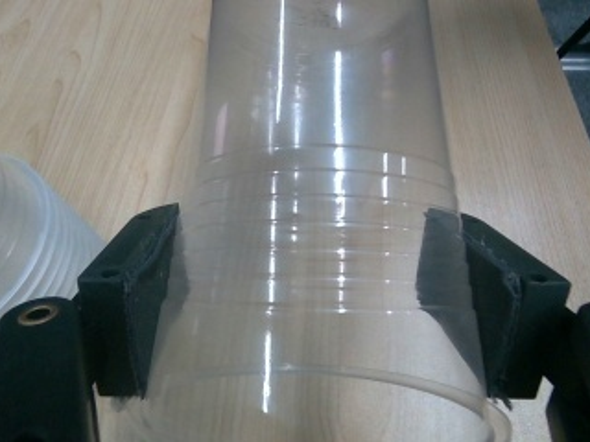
Question: Find the distance between the spot at pixel (539, 314) and the camera. Measure in centimeters. Roughly is fine. Spell it out.
Answer: seven centimetres

Question: Find the distance between the spot at pixel (460, 157) and the camera. Measure in centimeters. Roughly is fine. Spell it out.
Answer: twenty-three centimetres

Question: Find the distance between the spot at pixel (570, 232) and the camera. Measure in centimeters. Roughly is fine. Spell it out.
Answer: twenty-one centimetres

Question: Find the distance between the spot at pixel (572, 56) and the camera. Measure in centimeters. Roughly is fine. Spell it out.
Answer: one hundred fourteen centimetres

Question: Find the distance between the spot at pixel (552, 26) and the camera. Measure in centimeters. Roughly is fine. Spell it out.
Answer: one hundred twenty-two centimetres

Question: Find the distance between the spot at pixel (133, 282) and the camera. Measure in centimeters. Roughly is fine. Spell it out.
Answer: seven centimetres

